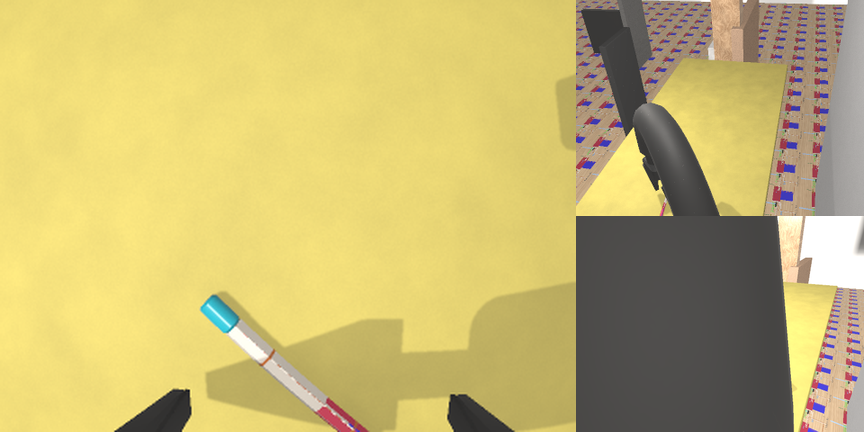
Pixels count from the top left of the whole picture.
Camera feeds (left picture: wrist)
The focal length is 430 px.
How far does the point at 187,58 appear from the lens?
158 mm

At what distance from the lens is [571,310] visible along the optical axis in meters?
0.158

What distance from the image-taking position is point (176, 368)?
165mm

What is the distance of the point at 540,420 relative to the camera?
0.529ft

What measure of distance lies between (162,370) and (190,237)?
0.056m

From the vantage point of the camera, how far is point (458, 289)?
15.9 centimetres

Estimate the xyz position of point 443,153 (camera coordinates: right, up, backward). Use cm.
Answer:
(5.9, 2.4, -15.7)

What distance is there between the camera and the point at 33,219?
0.163 m

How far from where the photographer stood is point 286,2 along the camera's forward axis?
0.509 feet

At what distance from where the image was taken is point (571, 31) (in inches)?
5.96

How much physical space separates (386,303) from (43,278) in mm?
143

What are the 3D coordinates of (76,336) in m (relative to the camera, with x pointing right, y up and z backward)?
(-0.091, -0.050, -0.165)

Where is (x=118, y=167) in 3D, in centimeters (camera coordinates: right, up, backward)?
(-6.6, 1.9, -16.1)

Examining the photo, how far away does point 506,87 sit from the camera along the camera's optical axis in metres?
0.154
